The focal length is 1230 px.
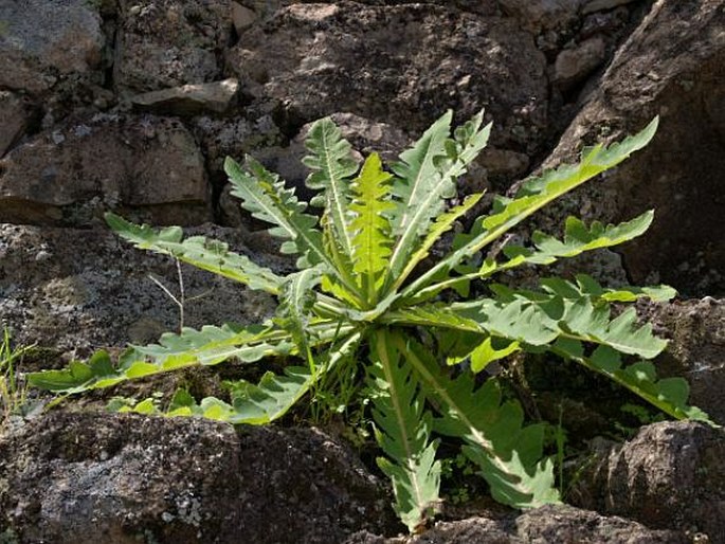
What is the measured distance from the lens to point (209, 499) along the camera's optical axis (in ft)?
8.06

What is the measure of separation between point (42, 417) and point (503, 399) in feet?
3.69

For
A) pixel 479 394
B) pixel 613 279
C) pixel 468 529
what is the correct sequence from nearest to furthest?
pixel 468 529 < pixel 479 394 < pixel 613 279

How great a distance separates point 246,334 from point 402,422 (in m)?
0.47

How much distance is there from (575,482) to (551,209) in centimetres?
121

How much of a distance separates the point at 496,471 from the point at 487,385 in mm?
314

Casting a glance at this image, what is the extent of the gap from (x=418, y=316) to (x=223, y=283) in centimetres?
80

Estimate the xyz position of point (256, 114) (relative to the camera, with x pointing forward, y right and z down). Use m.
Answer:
(4.00, -0.35, -0.51)

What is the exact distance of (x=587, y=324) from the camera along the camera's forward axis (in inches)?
109

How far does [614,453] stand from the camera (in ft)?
8.61

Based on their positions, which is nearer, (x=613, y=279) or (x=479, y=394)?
(x=479, y=394)

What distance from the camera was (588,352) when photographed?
3.09 metres

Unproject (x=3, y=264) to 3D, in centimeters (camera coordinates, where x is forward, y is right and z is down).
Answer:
(354, -104, -2)

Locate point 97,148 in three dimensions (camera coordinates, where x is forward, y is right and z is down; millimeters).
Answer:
(3855, -832, -388)

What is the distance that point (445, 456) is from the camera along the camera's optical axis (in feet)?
9.62

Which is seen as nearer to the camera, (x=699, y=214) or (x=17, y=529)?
(x=17, y=529)

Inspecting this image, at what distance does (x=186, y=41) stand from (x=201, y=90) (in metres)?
0.22

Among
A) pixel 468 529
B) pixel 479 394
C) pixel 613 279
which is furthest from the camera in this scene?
pixel 613 279

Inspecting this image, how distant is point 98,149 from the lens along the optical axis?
12.6ft

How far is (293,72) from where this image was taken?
13.4 ft

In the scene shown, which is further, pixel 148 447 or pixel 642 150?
pixel 642 150

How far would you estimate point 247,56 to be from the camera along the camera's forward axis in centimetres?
412

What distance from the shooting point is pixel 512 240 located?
3.65m
